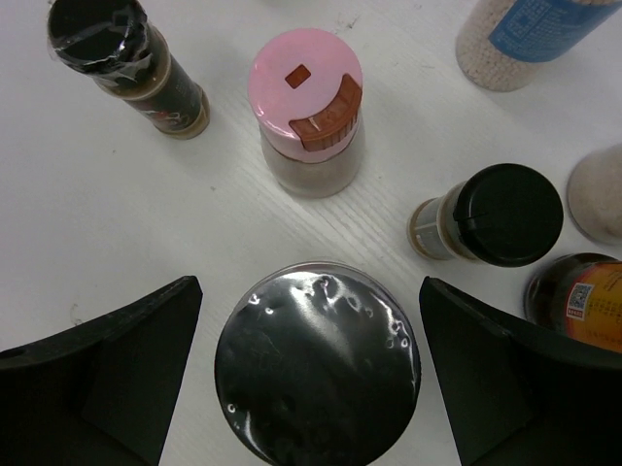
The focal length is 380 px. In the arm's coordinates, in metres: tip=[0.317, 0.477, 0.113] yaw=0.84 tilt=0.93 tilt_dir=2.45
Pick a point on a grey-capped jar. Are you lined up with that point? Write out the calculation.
Grey-capped jar: at (316, 373)
Where the gripper would land if it went straight down: (307, 285)
Error right in the picture ≈ 0.005 m
Error up in the picture ≈ -0.019 m
Picture right, in the arm's axes = (cos(yaw), sin(yaw)) = (cos(0.84), sin(0.84)) = (0.667, 0.745)
Picture up, in the arm's axes = (-sin(yaw), cos(yaw)) = (-0.745, 0.667)
Move = error right · picture right + error up · picture up = 0.005 · (0.667, 0.745) + (-0.019) · (-0.745, 0.667) = (0.017, -0.009) m
New position = tip + move = (0.317, 0.477) + (0.017, -0.009) = (0.334, 0.468) m
Distance to move = √(0.017² + (-0.009)²) = 0.019 m
Lined up (within 0.02 m)? 0.019 < 0.02, so yes
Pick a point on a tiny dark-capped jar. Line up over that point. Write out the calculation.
Tiny dark-capped jar: at (491, 221)
Where the gripper would land if it went straight down: (307, 285)
Error right in the picture ≈ 0.070 m
Error up in the picture ≈ 0.024 m
Picture right, in the arm's axes = (cos(yaw), sin(yaw)) = (cos(0.84), sin(0.84)) = (0.667, 0.745)
Picture up, in the arm's axes = (-sin(yaw), cos(yaw)) = (-0.745, 0.667)
Move = error right · picture right + error up · picture up = 0.070 · (0.667, 0.745) + 0.024 · (-0.745, 0.667) = (0.029, 0.068) m
New position = tip + move = (0.317, 0.477) + (0.029, 0.068) = (0.346, 0.545) m
Distance to move = √(0.029² + 0.068²) = 0.074 m
Lined up already (within 0.02 m)? 0.074 ≥ 0.02, so no
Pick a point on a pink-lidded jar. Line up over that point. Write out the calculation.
Pink-lidded jar: at (306, 108)
Where the gripper would land if it went straight down: (307, 285)
Error right in the picture ≈ 0.000 m
Error up in the picture ≈ 0.069 m
Picture right, in the arm's axes = (cos(yaw), sin(yaw)) = (cos(0.84), sin(0.84)) = (0.667, 0.745)
Picture up, in the arm's axes = (-sin(yaw), cos(yaw)) = (-0.745, 0.667)
Move = error right · picture right + error up · picture up = 0.000 · (0.667, 0.745) + 0.069 · (-0.745, 0.667) = (-0.051, 0.046) m
New position = tip + move = (0.317, 0.477) + (-0.051, 0.046) = (0.266, 0.523) m
Distance to move = √((-0.051)² + 0.046²) = 0.069 m
Lined up already (within 0.02 m)? 0.069 ≥ 0.02, so no
